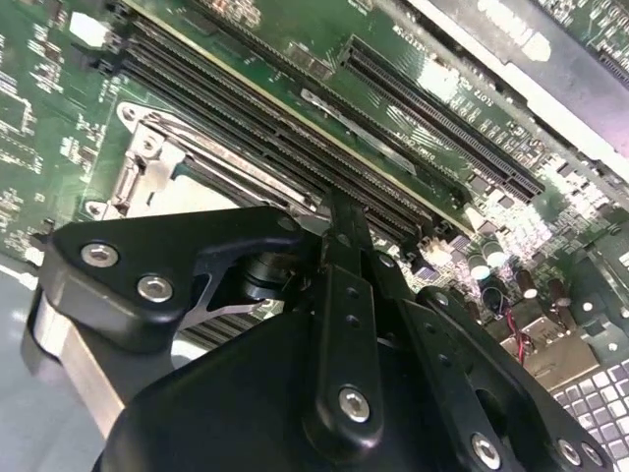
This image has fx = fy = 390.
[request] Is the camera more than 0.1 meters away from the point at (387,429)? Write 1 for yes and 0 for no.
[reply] 0
